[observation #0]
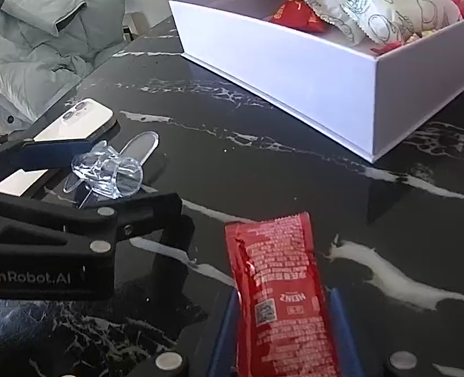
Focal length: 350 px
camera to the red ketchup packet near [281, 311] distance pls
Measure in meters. about 0.121 meters
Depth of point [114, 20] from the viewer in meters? about 0.820 meters
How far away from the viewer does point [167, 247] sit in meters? about 0.165 meters
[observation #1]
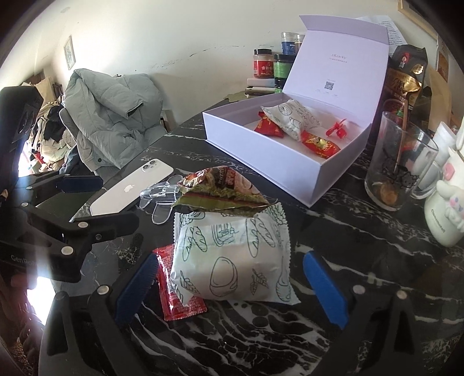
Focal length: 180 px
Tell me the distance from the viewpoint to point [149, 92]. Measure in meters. about 0.697 meters
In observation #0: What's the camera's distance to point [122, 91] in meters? about 0.297 meters
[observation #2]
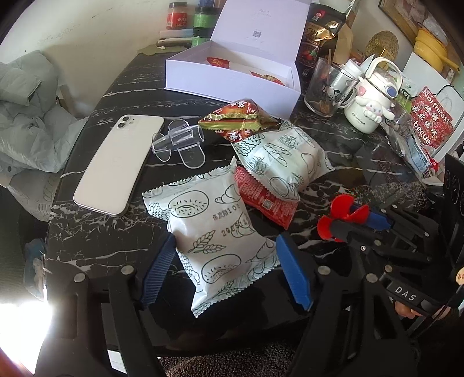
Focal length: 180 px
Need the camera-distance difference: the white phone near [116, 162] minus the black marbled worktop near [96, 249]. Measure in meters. about 0.045 meters
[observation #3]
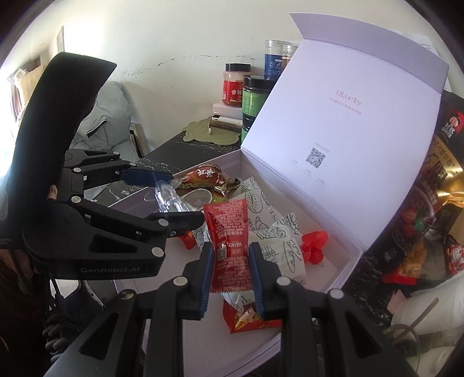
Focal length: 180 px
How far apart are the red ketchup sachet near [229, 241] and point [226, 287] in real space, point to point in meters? about 0.034 meters
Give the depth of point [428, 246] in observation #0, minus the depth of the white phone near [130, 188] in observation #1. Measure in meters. -0.109 meters
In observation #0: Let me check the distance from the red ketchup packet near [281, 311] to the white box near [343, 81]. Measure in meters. about 0.107 meters
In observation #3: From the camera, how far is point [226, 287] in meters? about 0.112 meters
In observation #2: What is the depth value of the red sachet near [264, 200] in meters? about 0.172 meters
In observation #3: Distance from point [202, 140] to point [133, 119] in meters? about 0.584 meters
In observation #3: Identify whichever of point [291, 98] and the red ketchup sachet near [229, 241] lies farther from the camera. point [291, 98]
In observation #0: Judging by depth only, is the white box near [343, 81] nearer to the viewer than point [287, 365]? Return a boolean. false
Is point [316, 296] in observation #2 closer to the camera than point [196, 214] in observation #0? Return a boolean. true
